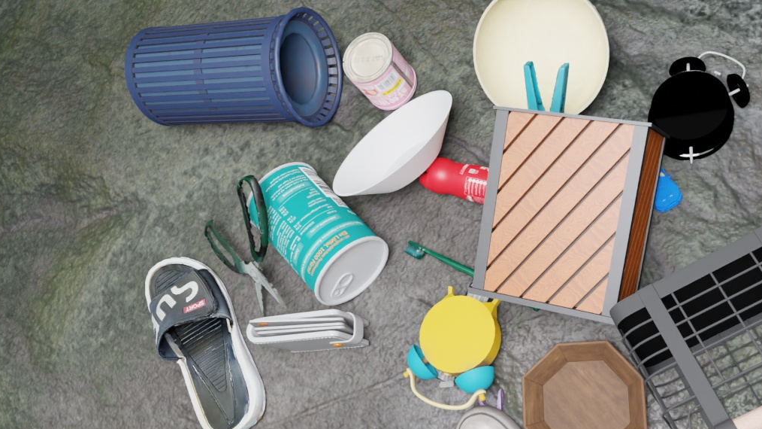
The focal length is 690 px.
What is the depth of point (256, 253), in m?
0.816
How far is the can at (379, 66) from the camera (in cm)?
84.5
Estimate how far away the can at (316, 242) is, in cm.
80.8
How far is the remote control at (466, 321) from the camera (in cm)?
77.0
